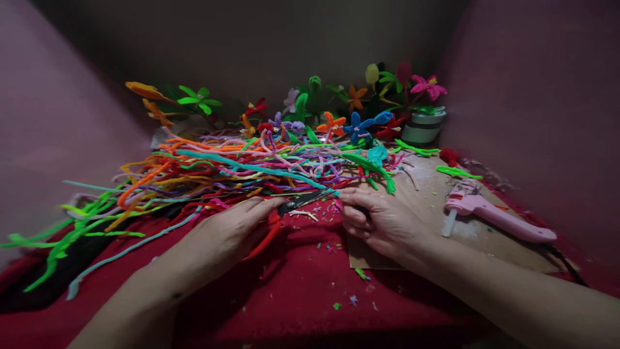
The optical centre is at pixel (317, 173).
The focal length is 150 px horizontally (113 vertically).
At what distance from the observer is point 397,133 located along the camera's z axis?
409 mm

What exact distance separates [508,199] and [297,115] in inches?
18.05

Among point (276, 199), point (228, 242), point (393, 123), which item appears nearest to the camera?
point (228, 242)

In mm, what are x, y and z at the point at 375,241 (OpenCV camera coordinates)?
(63, 99, 168)

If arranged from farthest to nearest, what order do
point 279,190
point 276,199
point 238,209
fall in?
point 279,190 > point 276,199 > point 238,209

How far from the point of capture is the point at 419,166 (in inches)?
13.12

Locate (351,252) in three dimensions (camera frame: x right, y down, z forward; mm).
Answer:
(44, 138, 204)

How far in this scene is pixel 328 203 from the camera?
0.275 meters

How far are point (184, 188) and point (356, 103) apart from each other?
0.479 meters

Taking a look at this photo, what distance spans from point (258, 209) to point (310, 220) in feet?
0.352

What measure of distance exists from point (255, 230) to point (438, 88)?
0.476m

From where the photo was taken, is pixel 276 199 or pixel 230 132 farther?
pixel 230 132

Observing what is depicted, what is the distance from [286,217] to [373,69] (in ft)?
1.445

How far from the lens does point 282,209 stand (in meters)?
0.190

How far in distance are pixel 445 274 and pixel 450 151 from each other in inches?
12.74

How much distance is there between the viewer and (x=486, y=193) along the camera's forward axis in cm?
26.4

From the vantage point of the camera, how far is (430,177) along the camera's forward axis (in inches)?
11.94

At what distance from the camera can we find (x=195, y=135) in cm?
44.0

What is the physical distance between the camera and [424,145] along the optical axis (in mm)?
415

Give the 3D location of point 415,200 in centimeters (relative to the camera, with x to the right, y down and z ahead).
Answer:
(16.6, 6.0, 26.1)

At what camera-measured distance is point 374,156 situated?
315mm

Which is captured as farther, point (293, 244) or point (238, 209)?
point (293, 244)
